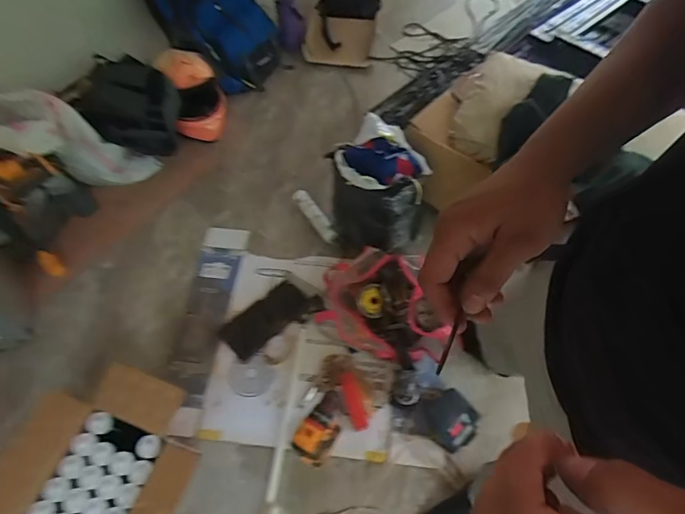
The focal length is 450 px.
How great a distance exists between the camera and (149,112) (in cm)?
155.9

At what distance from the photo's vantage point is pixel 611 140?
34.7 centimetres

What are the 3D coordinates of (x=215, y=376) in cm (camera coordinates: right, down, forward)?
(-35.9, 33.8, 127.0)

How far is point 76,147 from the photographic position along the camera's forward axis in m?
1.502

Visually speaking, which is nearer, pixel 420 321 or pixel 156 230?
pixel 420 321

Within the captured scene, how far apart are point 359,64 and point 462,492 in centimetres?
171.8

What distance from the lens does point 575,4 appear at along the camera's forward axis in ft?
6.609

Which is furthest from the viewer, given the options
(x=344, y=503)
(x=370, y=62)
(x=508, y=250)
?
(x=370, y=62)

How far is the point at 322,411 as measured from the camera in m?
1.022

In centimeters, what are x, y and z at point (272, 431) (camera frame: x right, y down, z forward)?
(-18.8, 46.9, 120.9)

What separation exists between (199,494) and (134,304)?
0.615 meters

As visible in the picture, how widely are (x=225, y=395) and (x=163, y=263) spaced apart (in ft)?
1.618

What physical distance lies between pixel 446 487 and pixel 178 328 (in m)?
0.847

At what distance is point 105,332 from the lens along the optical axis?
4.536 feet

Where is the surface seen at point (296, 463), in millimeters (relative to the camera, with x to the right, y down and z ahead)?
(-119, 538, 1170)

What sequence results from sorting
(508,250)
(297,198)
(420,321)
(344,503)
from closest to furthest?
(508,250)
(344,503)
(420,321)
(297,198)

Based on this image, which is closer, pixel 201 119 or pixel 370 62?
pixel 201 119

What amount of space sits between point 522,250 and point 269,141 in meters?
1.669

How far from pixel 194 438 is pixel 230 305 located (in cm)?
39.2

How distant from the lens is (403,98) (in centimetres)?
180.2

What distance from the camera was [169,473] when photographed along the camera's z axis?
935 mm

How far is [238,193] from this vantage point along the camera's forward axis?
5.435 ft
